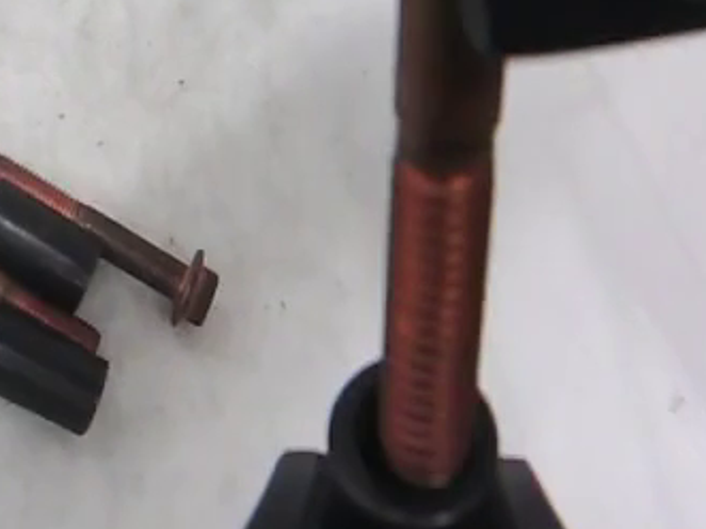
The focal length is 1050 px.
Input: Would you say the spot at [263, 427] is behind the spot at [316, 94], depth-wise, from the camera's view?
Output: no
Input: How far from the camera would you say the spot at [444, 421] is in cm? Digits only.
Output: 9.2
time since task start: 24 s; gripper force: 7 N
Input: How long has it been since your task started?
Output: 24 seconds
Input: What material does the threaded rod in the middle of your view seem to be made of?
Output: It seems to be made of metal.
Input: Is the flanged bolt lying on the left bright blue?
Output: No, that bolt is a reddish-brown, coppery colour.
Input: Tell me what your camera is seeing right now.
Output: A threaded reddish rod is held upright over the opening of a black cylindrical part, with a flanged bolt and dark cylinders lying to the left on a pale surface.
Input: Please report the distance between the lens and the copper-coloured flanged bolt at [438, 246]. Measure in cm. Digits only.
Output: 8.5
